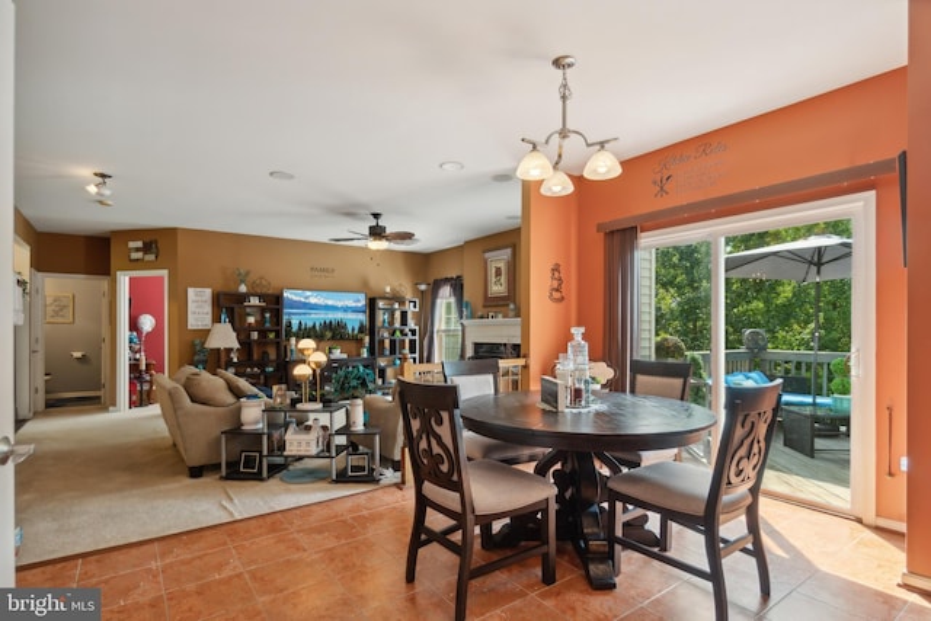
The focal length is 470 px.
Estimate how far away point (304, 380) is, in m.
3.85
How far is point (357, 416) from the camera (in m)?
3.72
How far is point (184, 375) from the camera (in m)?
4.68
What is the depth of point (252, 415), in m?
3.79
